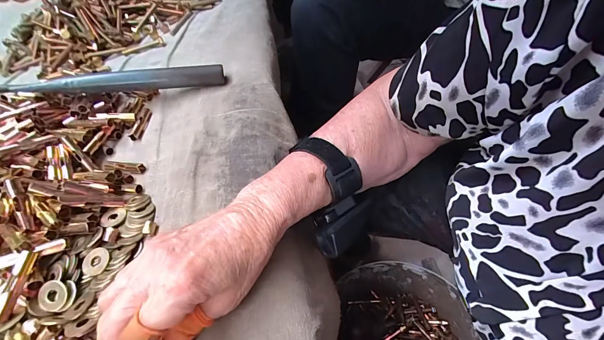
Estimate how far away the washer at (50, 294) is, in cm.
21.4
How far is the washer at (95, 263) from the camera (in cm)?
23.2
